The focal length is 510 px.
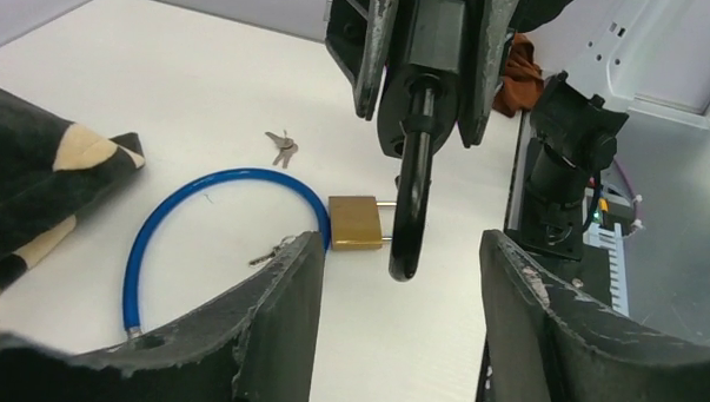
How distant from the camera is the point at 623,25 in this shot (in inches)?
17.14

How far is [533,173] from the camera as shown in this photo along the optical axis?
0.562m

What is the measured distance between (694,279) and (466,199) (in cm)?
25.7

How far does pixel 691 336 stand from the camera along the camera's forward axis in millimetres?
461

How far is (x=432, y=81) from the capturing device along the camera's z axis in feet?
0.489

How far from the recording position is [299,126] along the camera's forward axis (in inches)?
25.50

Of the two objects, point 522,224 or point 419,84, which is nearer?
point 419,84

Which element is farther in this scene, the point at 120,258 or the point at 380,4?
the point at 120,258

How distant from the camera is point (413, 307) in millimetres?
472

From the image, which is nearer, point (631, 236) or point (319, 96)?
point (631, 236)

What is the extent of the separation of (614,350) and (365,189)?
516mm

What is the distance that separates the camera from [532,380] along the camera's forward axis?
0.272 feet

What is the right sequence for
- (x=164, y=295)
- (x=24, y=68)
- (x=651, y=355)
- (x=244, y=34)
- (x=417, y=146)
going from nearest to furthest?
(x=651, y=355), (x=417, y=146), (x=164, y=295), (x=24, y=68), (x=244, y=34)

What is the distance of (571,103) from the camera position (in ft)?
1.578

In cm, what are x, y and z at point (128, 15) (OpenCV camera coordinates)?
(-35.0, -28.9, 81.7)

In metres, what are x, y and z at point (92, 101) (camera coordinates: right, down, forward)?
(-0.320, -0.122, 0.652)

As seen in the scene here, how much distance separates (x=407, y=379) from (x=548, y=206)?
25.7cm

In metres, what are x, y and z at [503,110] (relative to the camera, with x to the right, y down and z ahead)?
(0.213, -0.130, 0.708)

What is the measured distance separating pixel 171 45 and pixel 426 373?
1.958 feet

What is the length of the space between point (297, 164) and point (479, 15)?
0.447 meters

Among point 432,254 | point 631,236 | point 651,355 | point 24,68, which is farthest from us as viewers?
point 24,68

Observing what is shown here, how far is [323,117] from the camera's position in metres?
0.665

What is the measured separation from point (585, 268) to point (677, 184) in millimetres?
233
